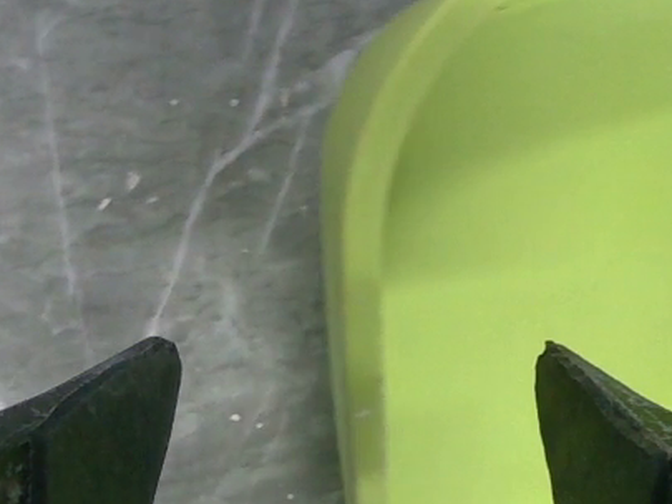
- What's the z-distance of the spot at pixel (661, 150) from the camera?
A) 270 millimetres B) 136 millimetres
- A)
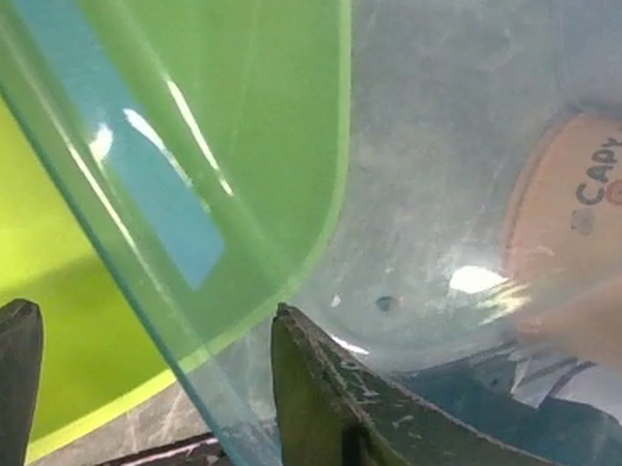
- What's the z-distance of the spot at pixel (502, 31) from the camera?
A) 412 millimetres B) 603 millimetres C) 883 millimetres
- B)
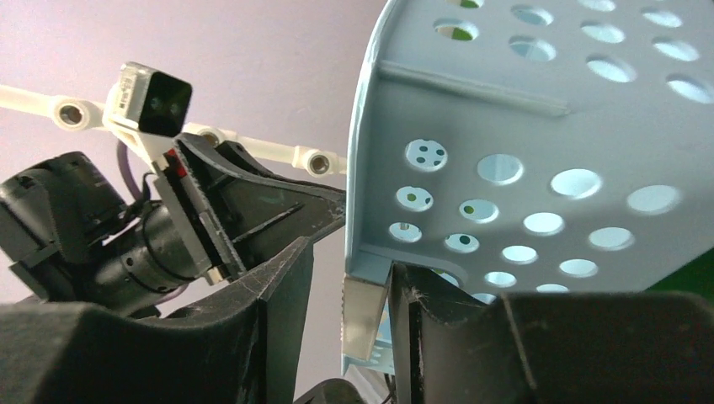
- What's the z-distance of the spot at pixel (236, 103) from the camera?
A) 304 millimetres B) 80 millimetres C) 591 millimetres D) 156 millimetres
- C)
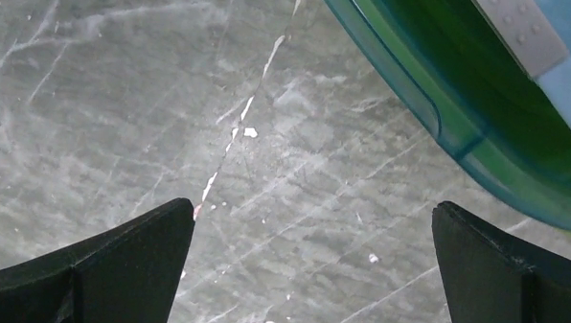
- What's the z-distance of the spot at pixel (125, 193) from the camera?
A) 175 millimetres B) 307 millimetres
- B)
